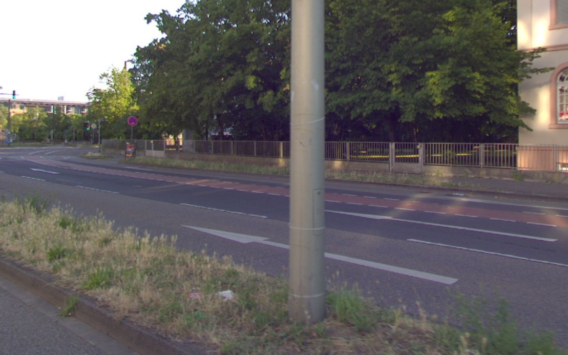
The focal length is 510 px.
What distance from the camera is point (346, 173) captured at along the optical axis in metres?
19.2

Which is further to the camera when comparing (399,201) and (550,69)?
(550,69)

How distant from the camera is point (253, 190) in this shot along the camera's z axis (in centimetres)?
1538

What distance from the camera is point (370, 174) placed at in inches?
726

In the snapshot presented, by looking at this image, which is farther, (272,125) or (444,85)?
(272,125)

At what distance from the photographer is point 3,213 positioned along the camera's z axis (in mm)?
8414

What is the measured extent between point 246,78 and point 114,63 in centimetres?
3853

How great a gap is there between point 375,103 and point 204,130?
16.9 m

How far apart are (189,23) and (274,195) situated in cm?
1773

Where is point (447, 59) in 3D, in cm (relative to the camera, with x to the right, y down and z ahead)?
(631, -441, 1916)

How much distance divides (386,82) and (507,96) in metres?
4.64

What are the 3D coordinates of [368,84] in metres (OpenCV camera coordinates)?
(3.29, -3.51, 19.44)

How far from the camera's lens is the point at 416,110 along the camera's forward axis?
19.1 m

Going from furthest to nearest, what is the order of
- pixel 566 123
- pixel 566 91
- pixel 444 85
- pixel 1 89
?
1. pixel 1 89
2. pixel 566 91
3. pixel 566 123
4. pixel 444 85

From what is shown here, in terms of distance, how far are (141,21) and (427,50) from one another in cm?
1904

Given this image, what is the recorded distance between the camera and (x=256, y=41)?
2358cm

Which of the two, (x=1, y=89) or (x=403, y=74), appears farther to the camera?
(x=1, y=89)

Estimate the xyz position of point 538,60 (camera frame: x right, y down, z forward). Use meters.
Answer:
(9.94, -4.42, 19.25)

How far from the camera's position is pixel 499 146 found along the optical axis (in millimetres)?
17237

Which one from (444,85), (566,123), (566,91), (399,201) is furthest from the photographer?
(566,91)

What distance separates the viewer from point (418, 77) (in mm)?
19999

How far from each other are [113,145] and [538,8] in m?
39.1

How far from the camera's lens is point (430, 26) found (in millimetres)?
19704
